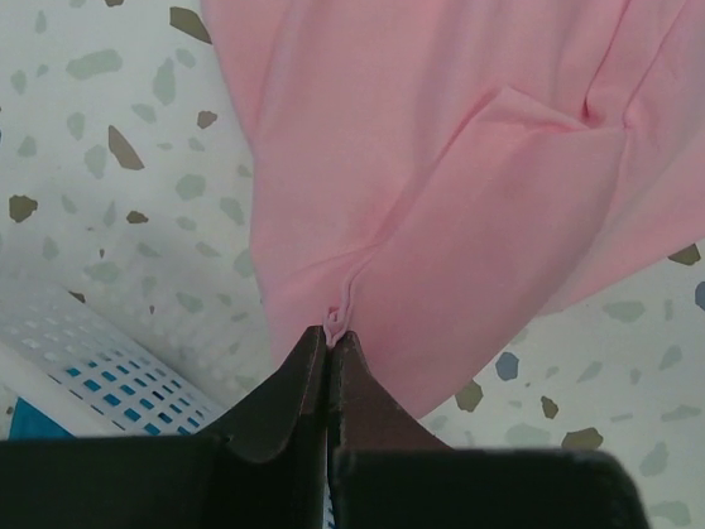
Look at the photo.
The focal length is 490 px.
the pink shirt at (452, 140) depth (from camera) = 21.5 centimetres
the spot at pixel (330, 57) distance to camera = 21.4 centimetres
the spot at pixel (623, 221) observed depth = 22.1 centimetres
